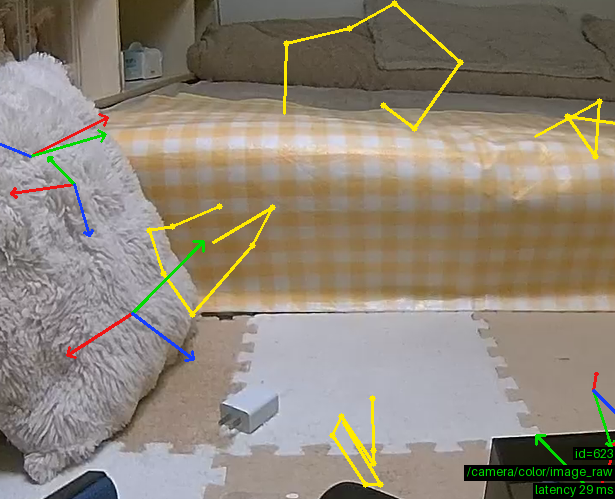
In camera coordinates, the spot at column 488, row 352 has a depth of 708 mm.
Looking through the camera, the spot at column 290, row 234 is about 782 mm away.
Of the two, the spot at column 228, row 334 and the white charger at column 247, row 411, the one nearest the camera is the white charger at column 247, row 411.
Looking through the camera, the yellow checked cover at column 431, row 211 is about 752 mm away.
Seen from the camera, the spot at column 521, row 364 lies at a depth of 676 mm.
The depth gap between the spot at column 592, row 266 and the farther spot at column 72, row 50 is 314 mm.
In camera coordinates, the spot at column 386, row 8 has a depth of 1942 mm.
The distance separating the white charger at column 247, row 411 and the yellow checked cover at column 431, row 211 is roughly 336 mm.
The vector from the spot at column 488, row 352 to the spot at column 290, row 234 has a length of 278 mm.
